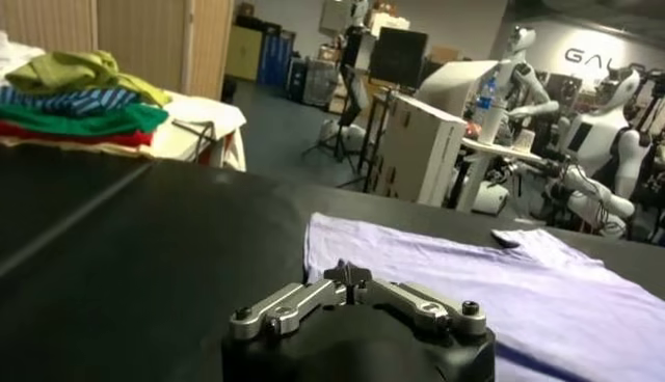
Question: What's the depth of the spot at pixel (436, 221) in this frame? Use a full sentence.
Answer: Along the camera's viewing axis, the spot at pixel (436, 221) is 2.0 feet out.

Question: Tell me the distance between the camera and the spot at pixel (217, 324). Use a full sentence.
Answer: From the look of it, the spot at pixel (217, 324) is 1.0 feet from the camera.

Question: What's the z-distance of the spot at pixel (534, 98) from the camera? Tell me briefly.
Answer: The spot at pixel (534, 98) sits 8.8 feet from the camera.

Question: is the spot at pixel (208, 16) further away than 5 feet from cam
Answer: Yes.

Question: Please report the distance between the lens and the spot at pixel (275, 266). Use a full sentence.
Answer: Relative to the camera, the spot at pixel (275, 266) sits at a depth of 1.3 feet.

